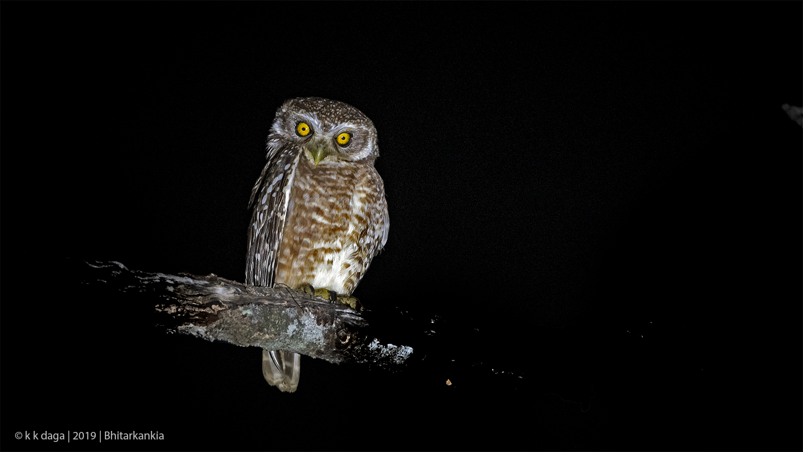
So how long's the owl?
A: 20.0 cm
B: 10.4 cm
A
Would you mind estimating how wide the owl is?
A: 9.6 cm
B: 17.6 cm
A
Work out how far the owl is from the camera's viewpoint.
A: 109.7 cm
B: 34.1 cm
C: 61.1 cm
B
